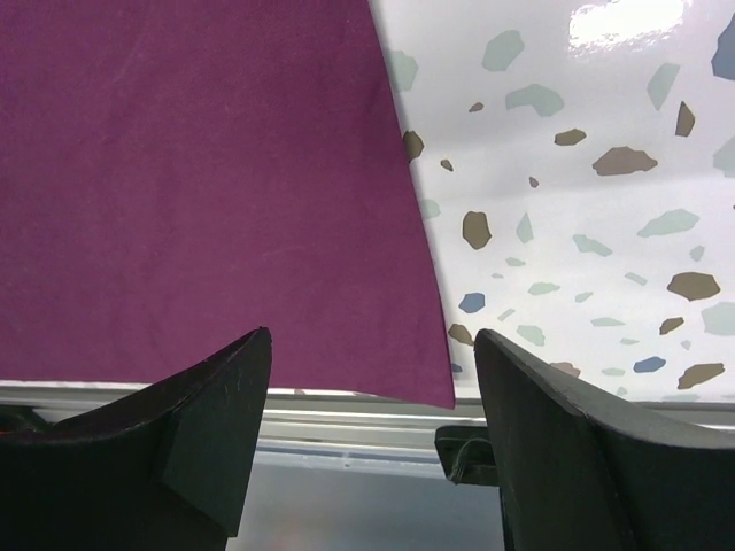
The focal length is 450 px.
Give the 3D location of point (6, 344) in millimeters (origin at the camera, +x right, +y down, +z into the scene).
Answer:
(-296, 50, 356)

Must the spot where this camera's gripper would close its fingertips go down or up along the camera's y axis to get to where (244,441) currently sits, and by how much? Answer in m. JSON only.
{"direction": "down", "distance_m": 0.024}

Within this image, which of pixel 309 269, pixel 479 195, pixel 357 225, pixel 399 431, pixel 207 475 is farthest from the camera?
pixel 399 431

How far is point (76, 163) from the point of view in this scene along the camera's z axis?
0.213 meters

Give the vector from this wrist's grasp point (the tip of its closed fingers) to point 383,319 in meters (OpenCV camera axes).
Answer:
(0.005, 0.002, 0.098)

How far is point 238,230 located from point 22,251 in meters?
0.152

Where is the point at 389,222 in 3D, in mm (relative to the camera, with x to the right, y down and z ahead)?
(6, -27, 202)

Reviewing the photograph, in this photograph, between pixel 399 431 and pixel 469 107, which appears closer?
pixel 469 107

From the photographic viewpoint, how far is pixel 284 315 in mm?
261

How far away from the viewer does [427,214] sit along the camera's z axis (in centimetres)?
19.7

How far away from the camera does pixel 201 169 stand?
0.661 ft

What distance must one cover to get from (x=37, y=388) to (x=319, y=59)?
1.400 feet

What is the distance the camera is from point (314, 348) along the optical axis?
0.912ft

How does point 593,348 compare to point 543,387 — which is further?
point 593,348

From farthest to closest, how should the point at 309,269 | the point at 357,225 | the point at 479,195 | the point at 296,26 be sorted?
the point at 309,269, the point at 357,225, the point at 479,195, the point at 296,26

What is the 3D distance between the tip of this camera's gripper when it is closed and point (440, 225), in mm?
73

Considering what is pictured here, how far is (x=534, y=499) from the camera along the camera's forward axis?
94 mm

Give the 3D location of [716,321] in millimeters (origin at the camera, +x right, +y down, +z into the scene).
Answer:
(158, 18, 207)

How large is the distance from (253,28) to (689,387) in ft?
0.888

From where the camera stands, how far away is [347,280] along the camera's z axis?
9.15 inches

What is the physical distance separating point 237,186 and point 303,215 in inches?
1.28

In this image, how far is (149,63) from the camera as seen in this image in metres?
0.172

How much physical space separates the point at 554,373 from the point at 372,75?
0.118 meters

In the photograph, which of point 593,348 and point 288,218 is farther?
point 593,348

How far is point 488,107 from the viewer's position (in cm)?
16.1

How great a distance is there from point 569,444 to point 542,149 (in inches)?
4.81

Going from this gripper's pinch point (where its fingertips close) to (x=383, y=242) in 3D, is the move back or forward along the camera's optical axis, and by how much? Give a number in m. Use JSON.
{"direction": "forward", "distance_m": 0.061}
